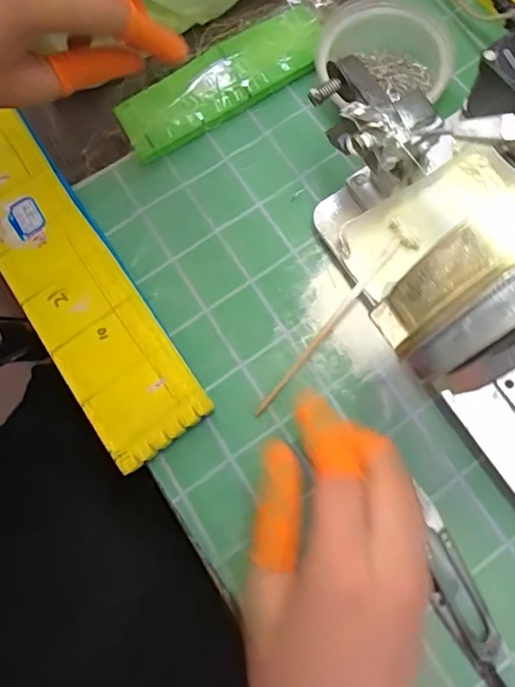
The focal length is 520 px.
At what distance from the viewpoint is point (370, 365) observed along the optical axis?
0.359m

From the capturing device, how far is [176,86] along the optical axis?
1.299ft

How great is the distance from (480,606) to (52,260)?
35.9cm

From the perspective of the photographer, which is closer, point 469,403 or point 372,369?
point 469,403

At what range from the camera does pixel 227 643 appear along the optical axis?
47.2cm

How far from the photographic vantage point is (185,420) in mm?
355

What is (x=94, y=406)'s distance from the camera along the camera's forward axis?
36.8 centimetres

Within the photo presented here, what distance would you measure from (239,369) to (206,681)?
0.854 feet

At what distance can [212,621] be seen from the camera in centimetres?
47.9

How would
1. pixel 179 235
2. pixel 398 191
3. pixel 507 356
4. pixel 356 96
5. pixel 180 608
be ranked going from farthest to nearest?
pixel 180 608 → pixel 179 235 → pixel 398 191 → pixel 356 96 → pixel 507 356

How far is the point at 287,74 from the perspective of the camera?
1.261 ft

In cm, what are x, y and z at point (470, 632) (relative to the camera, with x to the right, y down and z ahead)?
(12.9, 16.7, 32.3)

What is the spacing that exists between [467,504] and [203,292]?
0.752 feet

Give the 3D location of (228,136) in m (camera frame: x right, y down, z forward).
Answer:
(-0.022, -0.164, 0.395)

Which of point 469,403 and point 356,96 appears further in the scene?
point 469,403

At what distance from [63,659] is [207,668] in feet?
0.366

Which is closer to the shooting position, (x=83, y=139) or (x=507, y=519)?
(x=507, y=519)

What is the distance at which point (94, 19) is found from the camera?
26.5cm

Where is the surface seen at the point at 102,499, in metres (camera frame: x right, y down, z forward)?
(-0.125, 0.125, 0.492)

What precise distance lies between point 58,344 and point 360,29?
312 millimetres

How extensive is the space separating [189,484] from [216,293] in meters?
0.130

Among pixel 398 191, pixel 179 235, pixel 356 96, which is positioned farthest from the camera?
pixel 179 235

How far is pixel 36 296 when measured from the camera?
38.6 centimetres
